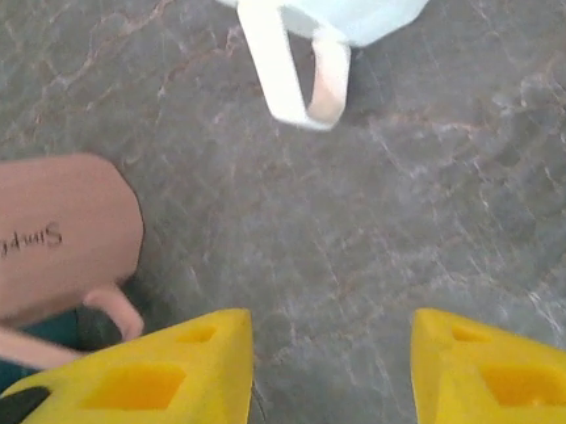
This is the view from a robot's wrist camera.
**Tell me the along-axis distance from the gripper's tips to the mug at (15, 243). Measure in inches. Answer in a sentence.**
Along the gripper's pointing direction, the mug at (15, 243) lies ahead of the fingertips by 4.3 inches.

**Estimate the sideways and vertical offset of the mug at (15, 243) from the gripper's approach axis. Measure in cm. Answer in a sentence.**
In the tool frame, pointing the fingers straight at the mug at (15, 243) calls for a shift of 13.6 centimetres to the left and 6.3 centimetres down.

